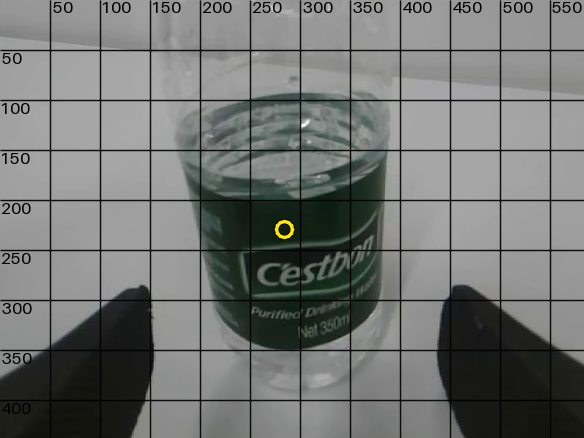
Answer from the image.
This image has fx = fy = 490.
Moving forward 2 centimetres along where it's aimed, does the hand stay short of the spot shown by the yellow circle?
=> No
